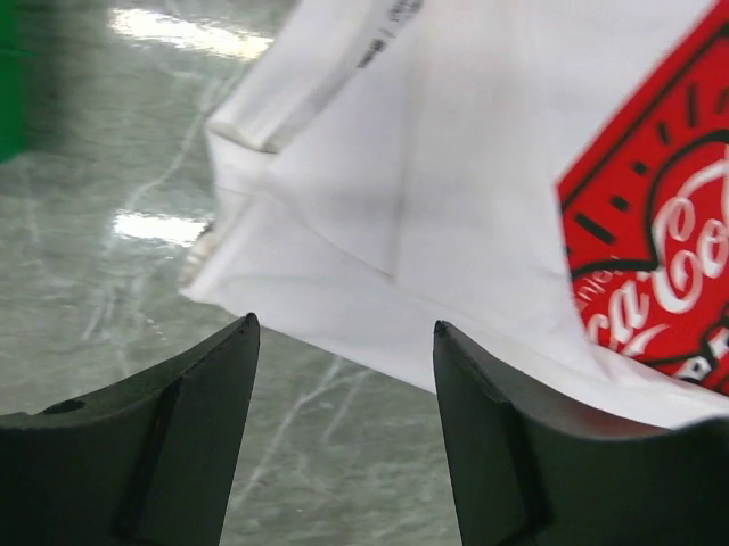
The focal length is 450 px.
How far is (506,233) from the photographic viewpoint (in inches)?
10.26

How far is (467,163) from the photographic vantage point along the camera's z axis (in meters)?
0.241

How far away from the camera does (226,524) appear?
0.327 metres

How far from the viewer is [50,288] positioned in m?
0.240

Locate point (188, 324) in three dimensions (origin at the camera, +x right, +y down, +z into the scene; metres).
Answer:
(-0.102, 0.028, 0.259)

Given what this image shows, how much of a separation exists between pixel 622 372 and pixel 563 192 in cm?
14.7

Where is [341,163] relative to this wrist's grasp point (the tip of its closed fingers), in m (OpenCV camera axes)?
(-0.005, -0.077, 0.084)

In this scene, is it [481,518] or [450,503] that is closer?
[481,518]

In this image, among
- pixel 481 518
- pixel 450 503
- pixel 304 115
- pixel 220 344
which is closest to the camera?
pixel 481 518

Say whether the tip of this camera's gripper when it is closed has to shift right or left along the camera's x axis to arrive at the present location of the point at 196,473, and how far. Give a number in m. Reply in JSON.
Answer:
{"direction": "left", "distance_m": 0.031}

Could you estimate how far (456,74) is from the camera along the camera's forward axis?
22.3 centimetres

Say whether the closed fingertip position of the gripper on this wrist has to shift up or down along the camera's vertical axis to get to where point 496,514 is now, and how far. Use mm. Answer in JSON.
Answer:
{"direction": "down", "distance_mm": 26}

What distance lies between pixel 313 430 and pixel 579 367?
0.187 metres

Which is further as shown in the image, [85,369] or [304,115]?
[85,369]

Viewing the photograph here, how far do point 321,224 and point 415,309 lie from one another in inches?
3.10

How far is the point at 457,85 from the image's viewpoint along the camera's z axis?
0.738ft

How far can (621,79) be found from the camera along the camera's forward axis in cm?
23.4

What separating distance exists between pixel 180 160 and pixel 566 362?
0.271 meters

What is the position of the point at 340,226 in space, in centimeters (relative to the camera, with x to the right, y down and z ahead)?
(-1.3, -2.7, 24.7)

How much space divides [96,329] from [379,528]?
0.838 ft

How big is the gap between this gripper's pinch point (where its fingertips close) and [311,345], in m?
0.131

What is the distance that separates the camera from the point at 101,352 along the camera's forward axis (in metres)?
0.259

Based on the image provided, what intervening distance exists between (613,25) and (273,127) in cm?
17.9

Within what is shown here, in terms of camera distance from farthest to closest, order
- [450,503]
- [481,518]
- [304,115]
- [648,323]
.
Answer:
[450,503]
[648,323]
[304,115]
[481,518]

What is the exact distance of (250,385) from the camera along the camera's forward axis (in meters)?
0.140

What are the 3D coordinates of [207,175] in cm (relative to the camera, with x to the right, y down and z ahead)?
(-7.9, -5.1, 22.7)

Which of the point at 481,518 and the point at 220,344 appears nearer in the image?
the point at 481,518
